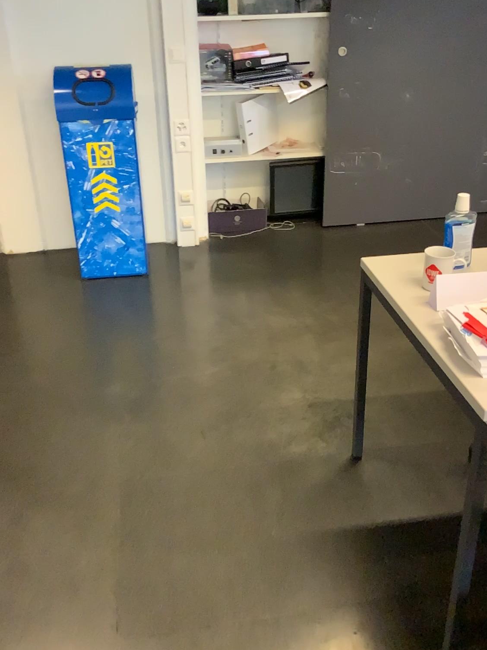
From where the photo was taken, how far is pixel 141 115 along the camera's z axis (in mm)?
3801

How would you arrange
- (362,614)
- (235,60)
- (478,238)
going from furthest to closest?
(235,60)
(478,238)
(362,614)

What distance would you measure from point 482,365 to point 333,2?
9.62 ft

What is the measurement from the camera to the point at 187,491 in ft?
7.43

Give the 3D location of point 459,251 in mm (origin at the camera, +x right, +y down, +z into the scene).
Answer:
(589, -200, 1868)

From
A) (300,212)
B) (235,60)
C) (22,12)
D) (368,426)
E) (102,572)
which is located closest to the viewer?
(102,572)

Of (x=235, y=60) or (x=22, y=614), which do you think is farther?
(x=235, y=60)

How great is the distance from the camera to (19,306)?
11.4 ft

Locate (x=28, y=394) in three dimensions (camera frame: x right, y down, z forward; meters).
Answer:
(-0.85, 0.27, 2.76)

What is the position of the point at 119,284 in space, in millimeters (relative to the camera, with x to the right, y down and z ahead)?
(-668, -220, 3706)

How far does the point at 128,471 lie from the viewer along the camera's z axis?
235 centimetres

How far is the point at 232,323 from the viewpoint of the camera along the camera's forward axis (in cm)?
327

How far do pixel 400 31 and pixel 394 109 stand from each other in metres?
0.44

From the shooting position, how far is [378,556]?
6.56 ft

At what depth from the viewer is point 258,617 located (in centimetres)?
183

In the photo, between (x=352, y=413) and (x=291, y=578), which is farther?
(x=352, y=413)

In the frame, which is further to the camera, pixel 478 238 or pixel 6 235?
pixel 6 235

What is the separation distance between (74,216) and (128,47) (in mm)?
969

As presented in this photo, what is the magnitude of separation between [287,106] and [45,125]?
149cm

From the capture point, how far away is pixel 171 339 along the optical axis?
3.15 m

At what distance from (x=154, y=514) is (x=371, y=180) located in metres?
2.77

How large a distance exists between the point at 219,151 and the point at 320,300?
139 centimetres

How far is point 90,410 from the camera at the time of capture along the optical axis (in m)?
2.67
